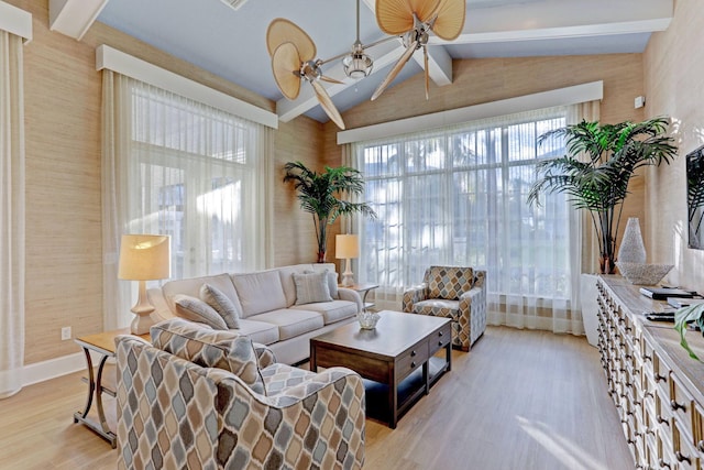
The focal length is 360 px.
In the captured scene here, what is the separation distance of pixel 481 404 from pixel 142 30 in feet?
16.0

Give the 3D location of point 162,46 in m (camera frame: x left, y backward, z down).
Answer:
(2.18, -4.12, -2.16)

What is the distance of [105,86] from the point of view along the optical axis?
3.65 metres

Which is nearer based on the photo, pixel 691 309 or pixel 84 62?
pixel 691 309

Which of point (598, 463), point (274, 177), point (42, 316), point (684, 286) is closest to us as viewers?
point (598, 463)

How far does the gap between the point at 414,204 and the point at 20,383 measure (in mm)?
4999

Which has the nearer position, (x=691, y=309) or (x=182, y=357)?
(x=691, y=309)

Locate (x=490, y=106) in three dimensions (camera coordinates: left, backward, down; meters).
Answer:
(-1.93, -5.03, -1.80)

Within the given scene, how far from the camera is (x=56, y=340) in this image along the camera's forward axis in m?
3.38

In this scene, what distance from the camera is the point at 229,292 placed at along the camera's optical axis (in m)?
3.60

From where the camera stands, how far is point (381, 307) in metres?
6.09

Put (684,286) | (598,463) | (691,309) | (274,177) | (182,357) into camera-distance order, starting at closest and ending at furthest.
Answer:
(691,309), (182,357), (598,463), (684,286), (274,177)

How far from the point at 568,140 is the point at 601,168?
1024 millimetres

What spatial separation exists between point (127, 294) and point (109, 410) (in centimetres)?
139

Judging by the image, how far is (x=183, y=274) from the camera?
14.1ft

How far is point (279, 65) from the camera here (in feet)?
8.28

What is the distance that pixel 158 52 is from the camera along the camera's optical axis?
4.15 metres

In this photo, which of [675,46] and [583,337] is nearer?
[675,46]

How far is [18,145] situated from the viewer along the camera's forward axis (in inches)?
120

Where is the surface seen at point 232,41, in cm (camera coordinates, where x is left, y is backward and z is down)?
(143, -429, -231)

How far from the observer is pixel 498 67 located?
201 inches

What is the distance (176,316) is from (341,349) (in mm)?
1416

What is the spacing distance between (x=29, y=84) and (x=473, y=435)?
4605 millimetres
